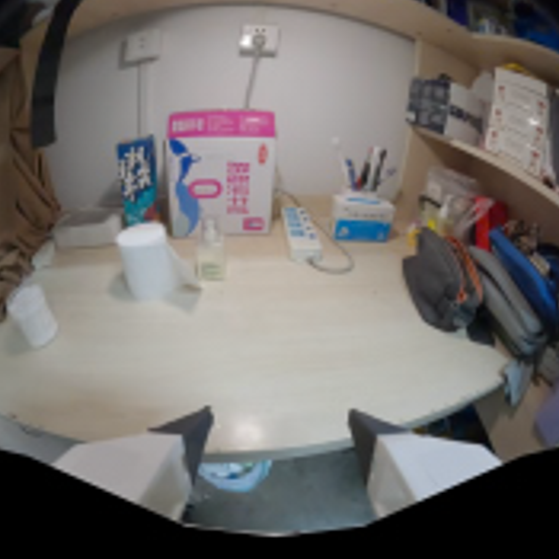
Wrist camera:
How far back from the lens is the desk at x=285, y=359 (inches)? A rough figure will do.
14 in.

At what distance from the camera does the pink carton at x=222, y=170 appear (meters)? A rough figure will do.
0.53 m.

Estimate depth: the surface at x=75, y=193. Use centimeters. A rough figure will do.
63 cm.

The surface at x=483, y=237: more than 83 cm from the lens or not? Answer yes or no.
No.

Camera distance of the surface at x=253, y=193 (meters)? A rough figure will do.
0.57 m.

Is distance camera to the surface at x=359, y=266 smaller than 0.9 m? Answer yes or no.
Yes.

